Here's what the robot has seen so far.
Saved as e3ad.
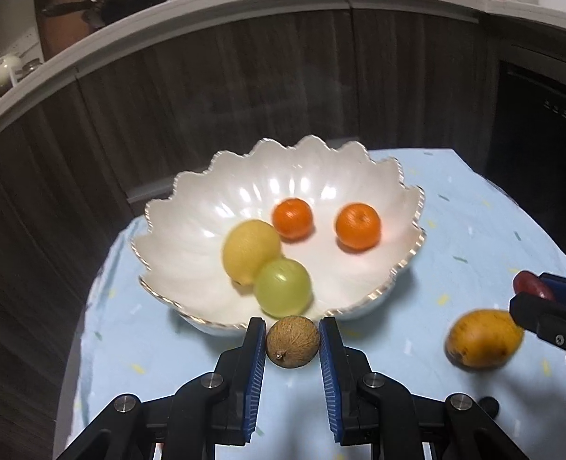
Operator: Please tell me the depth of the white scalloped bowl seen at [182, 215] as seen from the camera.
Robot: Approximately 329mm.
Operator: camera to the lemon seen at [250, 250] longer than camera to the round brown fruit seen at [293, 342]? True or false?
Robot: True.
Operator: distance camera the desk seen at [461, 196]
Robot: Approximately 339mm.
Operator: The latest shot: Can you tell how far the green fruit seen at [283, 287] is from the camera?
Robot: Approximately 220mm.
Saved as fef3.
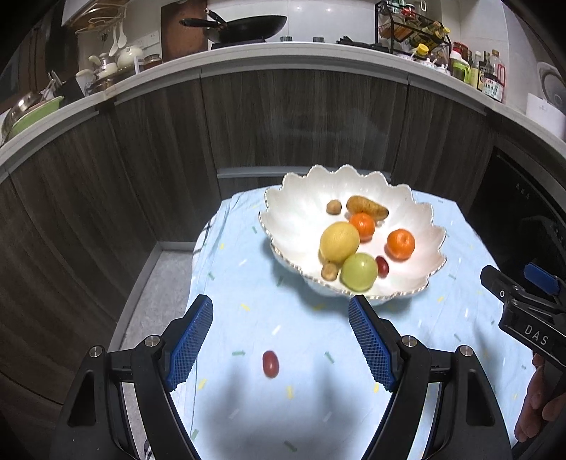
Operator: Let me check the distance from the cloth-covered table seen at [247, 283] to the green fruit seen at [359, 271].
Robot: Approximately 147mm.
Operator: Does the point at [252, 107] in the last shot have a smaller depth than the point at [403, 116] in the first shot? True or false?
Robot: True.
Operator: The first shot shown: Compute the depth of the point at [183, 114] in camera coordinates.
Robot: Approximately 558mm.
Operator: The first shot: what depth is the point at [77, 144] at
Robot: Approximately 534mm.
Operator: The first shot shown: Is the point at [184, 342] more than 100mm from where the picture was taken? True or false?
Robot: True.
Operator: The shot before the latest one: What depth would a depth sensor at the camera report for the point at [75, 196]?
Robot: Approximately 609mm.
